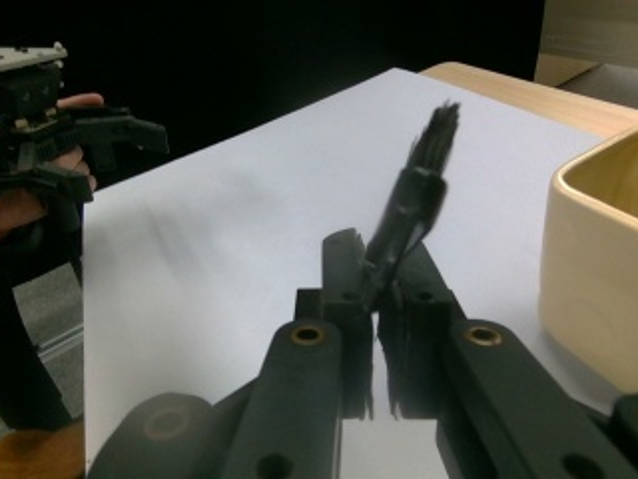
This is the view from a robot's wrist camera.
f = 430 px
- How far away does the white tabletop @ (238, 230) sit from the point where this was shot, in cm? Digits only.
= 43.4
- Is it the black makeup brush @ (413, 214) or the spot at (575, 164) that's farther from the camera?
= spot at (575, 164)
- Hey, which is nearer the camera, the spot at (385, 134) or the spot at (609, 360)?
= spot at (609, 360)
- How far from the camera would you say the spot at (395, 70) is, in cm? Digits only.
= 66.2
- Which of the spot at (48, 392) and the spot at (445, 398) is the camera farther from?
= spot at (48, 392)
